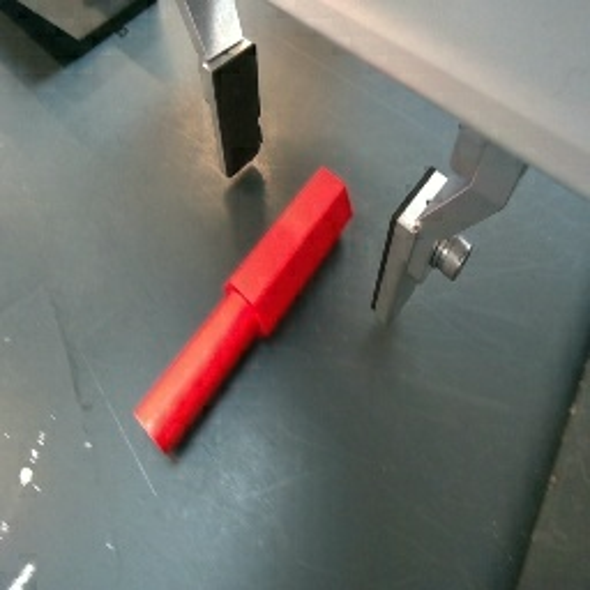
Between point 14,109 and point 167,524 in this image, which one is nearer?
point 167,524

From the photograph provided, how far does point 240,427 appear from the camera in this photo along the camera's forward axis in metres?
0.127

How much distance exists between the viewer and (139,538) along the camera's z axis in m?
0.114

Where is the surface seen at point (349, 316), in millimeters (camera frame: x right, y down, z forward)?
(24, 7, 144)

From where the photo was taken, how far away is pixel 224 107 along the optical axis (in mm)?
156

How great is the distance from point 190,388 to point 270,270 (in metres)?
0.041

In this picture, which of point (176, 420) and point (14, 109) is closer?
point (176, 420)

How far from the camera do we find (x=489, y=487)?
0.394 ft

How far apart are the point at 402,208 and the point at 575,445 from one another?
82mm

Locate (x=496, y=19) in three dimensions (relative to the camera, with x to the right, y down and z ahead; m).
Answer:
(0.032, -0.032, 0.055)

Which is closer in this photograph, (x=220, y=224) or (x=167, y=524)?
(x=167, y=524)

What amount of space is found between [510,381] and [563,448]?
0.075ft

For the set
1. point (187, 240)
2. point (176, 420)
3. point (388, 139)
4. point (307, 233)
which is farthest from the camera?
point (388, 139)

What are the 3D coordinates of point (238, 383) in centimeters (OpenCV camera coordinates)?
(-1.9, 2.5, 13.4)

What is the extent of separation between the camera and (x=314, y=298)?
0.148m

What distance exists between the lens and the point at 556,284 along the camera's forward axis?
15.1 centimetres

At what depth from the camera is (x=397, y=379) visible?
0.441ft

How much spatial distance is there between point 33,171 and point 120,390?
10.4 centimetres

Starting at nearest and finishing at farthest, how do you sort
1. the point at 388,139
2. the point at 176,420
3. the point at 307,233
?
1. the point at 176,420
2. the point at 307,233
3. the point at 388,139

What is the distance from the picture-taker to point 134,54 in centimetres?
21.1

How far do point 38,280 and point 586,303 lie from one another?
0.230m

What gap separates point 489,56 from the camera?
0.058 metres

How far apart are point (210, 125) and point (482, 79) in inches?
5.97
